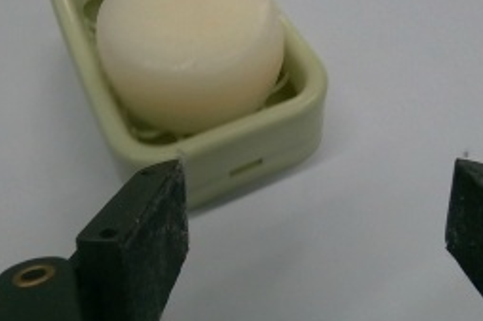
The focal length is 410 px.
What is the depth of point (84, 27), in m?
0.170
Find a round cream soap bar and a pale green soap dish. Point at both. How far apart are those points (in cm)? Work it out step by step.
Round cream soap bar: pixel (191, 33), depth ≈ 14.0 cm
Pale green soap dish: pixel (251, 147), depth ≈ 14.7 cm
Gap across the image ≈ 4.4 cm
Depth gap = 14.7 - 14.0 = 0.7 cm
Total distance = √(gap across the image² + depth gap²) = √(4.4² + 0.7²) = 4.5 cm
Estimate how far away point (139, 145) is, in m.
0.136
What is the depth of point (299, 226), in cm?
15.4
